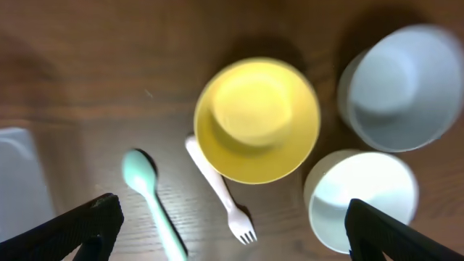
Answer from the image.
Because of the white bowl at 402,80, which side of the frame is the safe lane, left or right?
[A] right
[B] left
B

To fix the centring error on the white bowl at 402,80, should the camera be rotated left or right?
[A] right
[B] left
A

